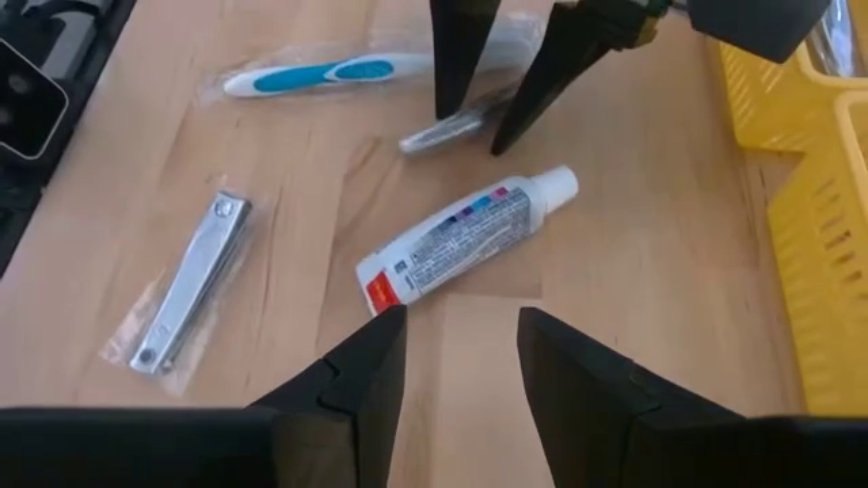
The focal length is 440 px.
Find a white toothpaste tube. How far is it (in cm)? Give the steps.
Pixel: (478, 228)
Opposite edges: (363, 292), (573, 172)
Size in the image = sqrt((573 - 363)**2 + (292 - 172)**2) = 242 px
Real size ~ 10.1 cm
Distance = focal length * real size / size in the image = 440 * 10.1 / 242 = 18.4 cm
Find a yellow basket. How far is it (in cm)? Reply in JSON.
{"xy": [784, 94], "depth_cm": 17.3}
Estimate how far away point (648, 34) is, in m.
0.154
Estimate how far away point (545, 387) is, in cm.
8.8
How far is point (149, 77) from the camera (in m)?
0.241
